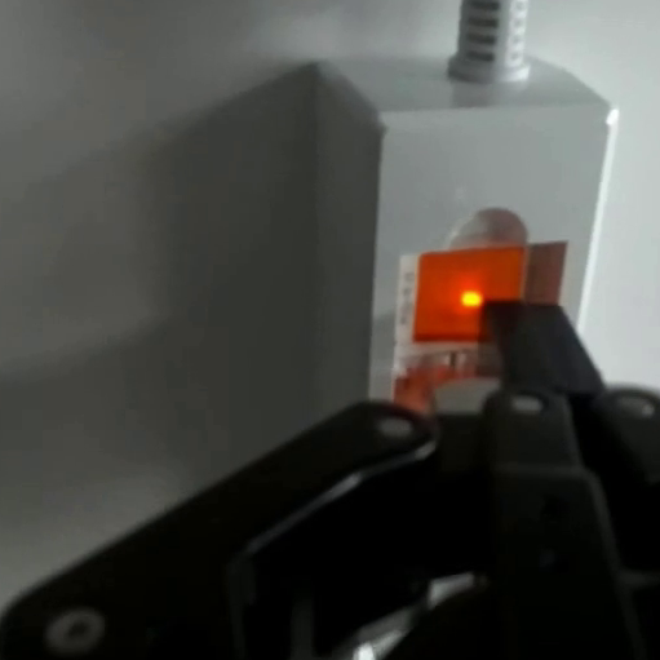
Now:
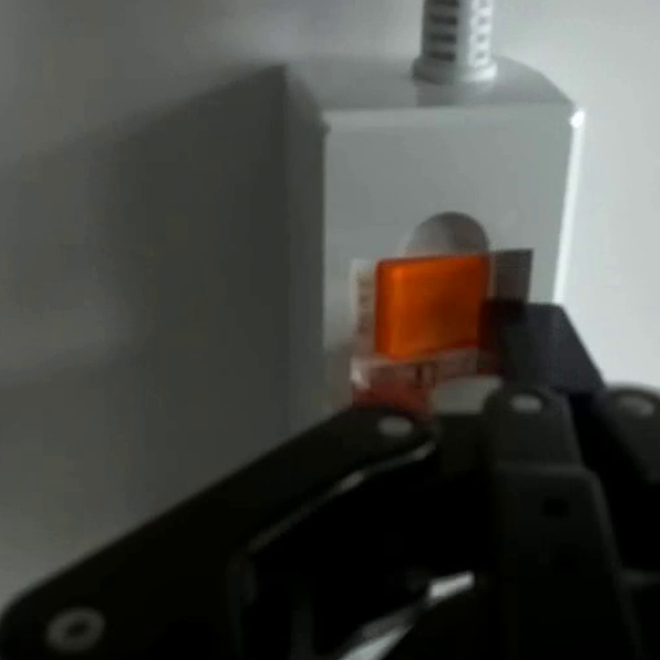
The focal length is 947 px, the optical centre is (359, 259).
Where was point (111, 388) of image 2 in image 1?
[147, 380]
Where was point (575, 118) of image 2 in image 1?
[610, 116]
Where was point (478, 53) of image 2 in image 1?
[513, 54]
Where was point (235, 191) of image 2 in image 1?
[271, 187]
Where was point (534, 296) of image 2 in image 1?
[564, 287]
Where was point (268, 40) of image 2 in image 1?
[307, 41]
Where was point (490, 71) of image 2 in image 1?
[523, 72]
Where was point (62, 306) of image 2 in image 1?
[101, 302]
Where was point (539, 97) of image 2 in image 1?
[574, 97]
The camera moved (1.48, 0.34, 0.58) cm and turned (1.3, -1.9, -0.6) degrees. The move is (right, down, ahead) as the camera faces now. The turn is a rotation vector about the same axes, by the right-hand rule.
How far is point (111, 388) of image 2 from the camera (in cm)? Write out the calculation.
In image 1: (147, 380)
Lens distortion: small
Without the rotation = (147, 380) rotated by (-1.3, 1.9, 0.6) degrees = (178, 399)
Disparity in x = 178 − 111 = 67 px
Pixels from centre = 178 − 359 = -181 px
Depth = (focal length × move right − pixels from centre × move ahead) / disparity = (947 × 1.48 − (-181) × 0.58) / 67 = (1401.56 − (-104.98)) / 67 = 1506.54 / 67 = 22.5 cm
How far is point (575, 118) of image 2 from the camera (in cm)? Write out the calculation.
In image 1: (610, 116)
Lens distortion: small
Without the rotation = (610, 116) rotated by (-1.3, 1.9, 0.6) degrees = (644, 139)
Disparity in x = 644 − 575 = 69 px
Pixels from centre = 644 − 359 = 285 px
Depth = (focal length × move right − pixels from centre × move ahead) / disparity = (947 × 1.48 − 285 × 0.58) / 69 = (1401.56 − 165.3) / 69 = 1236.26 / 69 = 17.9 cm
